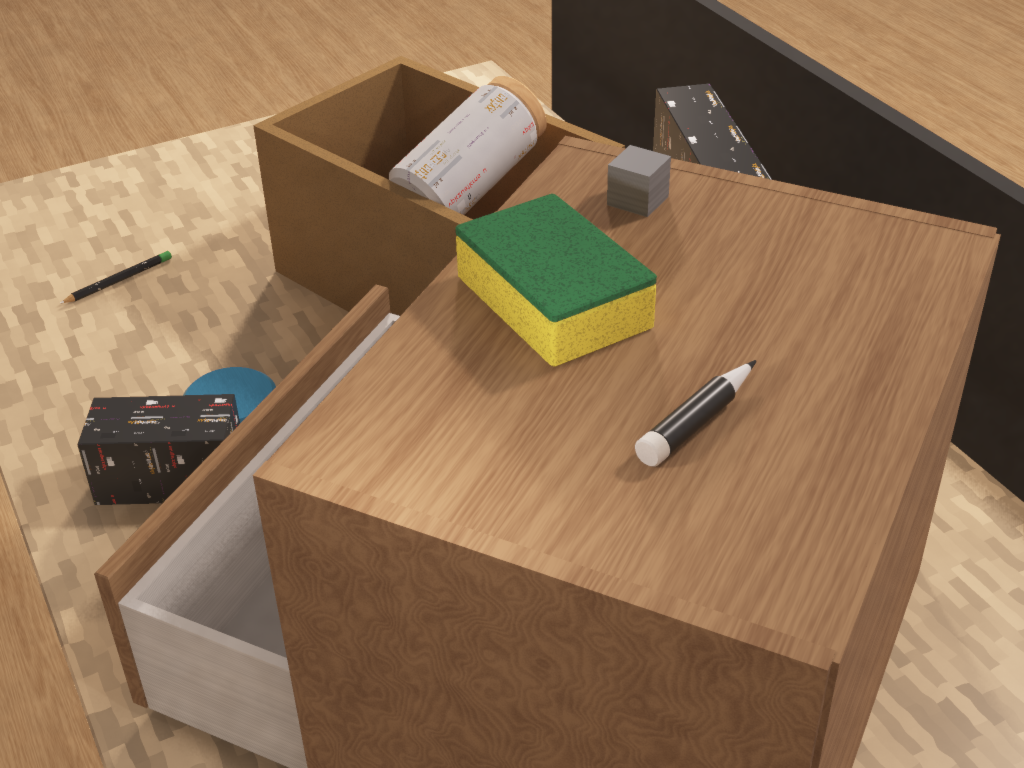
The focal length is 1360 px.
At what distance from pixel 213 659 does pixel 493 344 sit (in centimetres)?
28.8

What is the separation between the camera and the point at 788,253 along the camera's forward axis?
2.850 ft

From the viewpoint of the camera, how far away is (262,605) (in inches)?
40.98

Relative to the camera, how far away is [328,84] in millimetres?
3704

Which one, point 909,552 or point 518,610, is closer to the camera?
point 518,610

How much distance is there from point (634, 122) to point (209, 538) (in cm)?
94.3

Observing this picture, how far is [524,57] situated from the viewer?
381.2cm

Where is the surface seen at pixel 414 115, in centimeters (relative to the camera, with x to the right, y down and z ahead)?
(-10.4, -28.5, 144.6)

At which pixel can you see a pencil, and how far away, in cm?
[118,277], 141.0 cm

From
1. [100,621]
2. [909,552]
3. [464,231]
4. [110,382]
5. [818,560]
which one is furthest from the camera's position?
[110,382]

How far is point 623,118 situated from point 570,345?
40.15 inches

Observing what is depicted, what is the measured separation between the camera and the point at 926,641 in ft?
3.350

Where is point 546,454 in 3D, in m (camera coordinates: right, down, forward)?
(0.018, 0.037, 0.723)

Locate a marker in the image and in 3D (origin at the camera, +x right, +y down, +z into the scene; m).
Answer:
[690, 416], at (0.095, 0.017, 0.721)

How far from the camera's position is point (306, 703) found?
826mm

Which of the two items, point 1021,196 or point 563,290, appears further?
point 1021,196

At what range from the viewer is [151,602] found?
3.030 ft

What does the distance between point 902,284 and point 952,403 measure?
0.098 m

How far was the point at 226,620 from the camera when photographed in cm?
102.2
